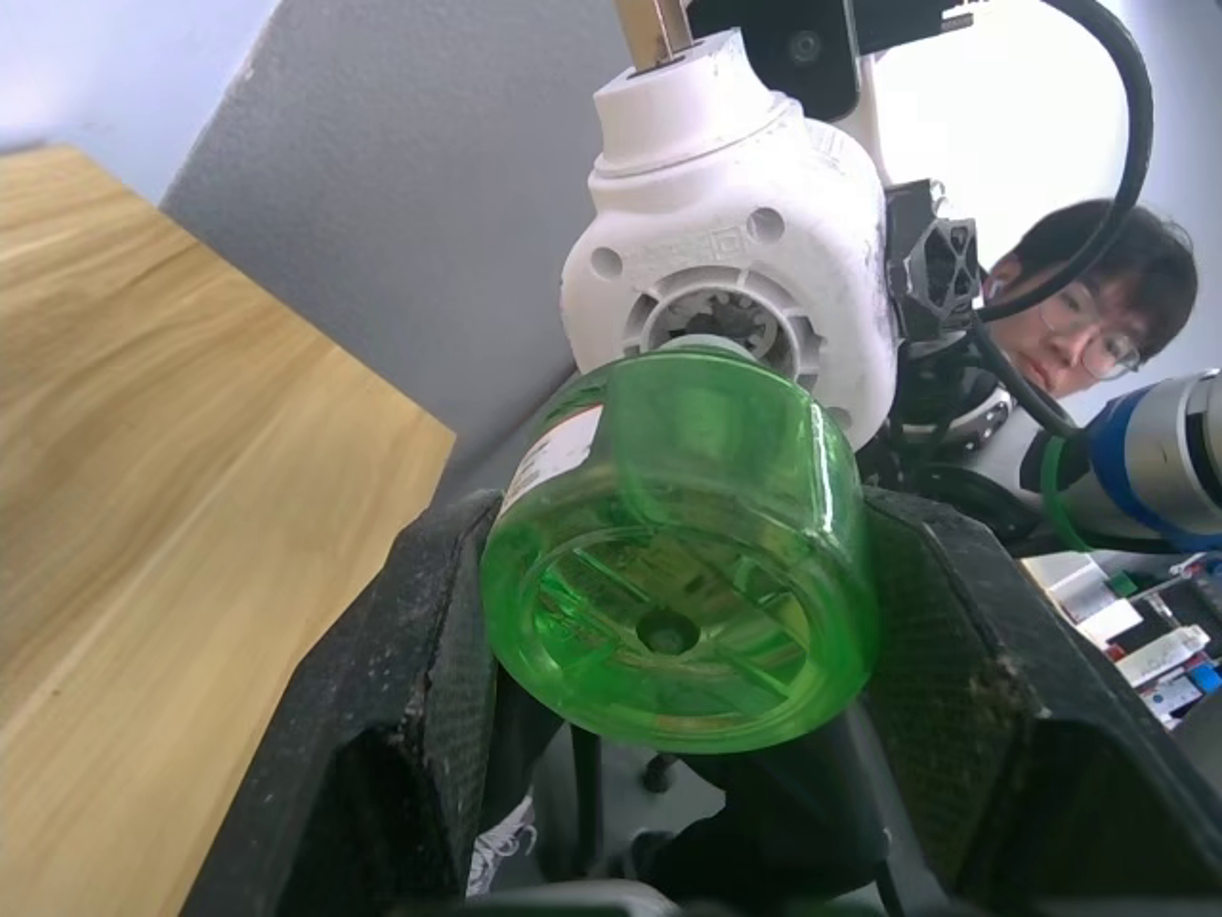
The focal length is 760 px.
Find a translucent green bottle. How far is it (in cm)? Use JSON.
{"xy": [676, 577], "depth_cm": 7.9}
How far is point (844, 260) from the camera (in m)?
0.111
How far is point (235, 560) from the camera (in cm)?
32.9
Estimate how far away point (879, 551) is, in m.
0.083
